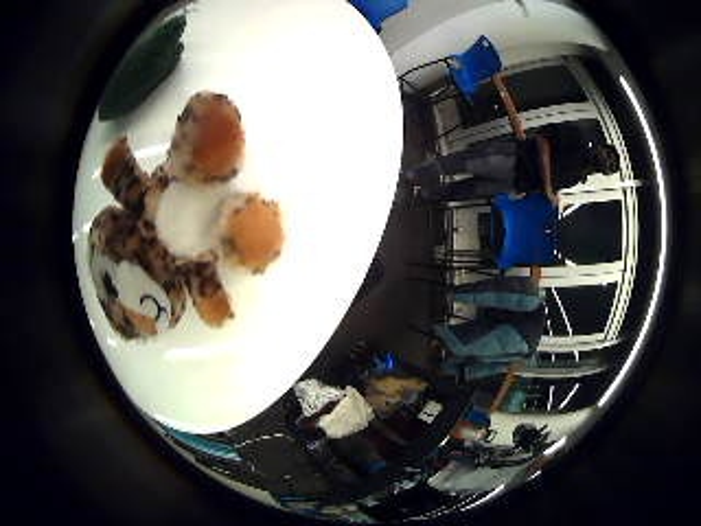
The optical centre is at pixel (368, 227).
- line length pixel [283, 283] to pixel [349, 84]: 27.2 cm
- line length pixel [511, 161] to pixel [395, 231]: 97.4 cm
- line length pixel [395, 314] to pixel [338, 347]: 55.7 cm
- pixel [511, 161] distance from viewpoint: 70.6 cm
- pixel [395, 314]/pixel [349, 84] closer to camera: Pixel [349, 84]
